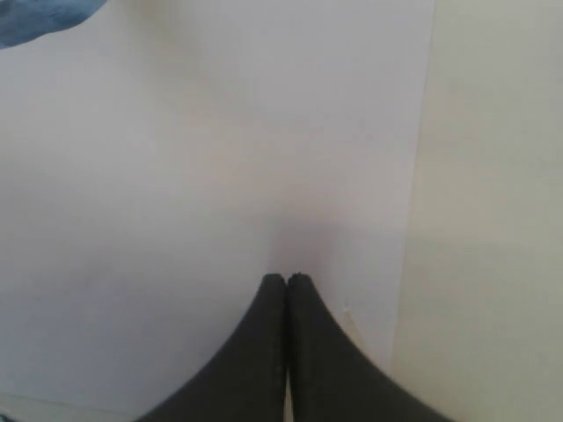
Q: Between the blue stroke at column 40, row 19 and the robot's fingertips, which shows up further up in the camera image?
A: the blue stroke at column 40, row 19
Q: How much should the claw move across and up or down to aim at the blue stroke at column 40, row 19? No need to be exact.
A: left by 3 in, up by 3 in
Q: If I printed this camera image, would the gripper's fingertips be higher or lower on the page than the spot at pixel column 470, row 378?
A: higher
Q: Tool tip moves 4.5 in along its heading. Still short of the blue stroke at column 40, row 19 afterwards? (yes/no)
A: no
